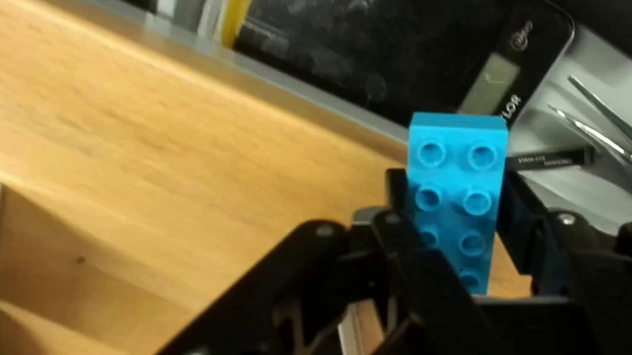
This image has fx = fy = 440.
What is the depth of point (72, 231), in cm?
24.3
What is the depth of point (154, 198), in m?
0.23
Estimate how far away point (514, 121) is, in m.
0.33
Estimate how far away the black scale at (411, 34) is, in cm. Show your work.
Real size ~ 24.0 cm
Opposite edges: (235, 42), (569, 42)
Size in the image = 569 - 235 = 334 px
Distance from the camera = focal length * real size / size in the image = 440 * 24.0 / 334 = 31.6 cm
